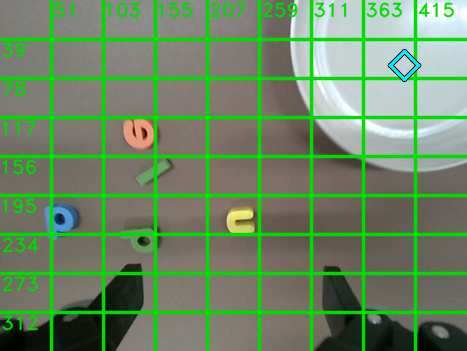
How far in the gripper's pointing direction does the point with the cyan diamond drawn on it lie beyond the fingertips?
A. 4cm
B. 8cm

B

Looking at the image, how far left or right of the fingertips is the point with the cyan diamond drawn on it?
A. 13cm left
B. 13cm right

B

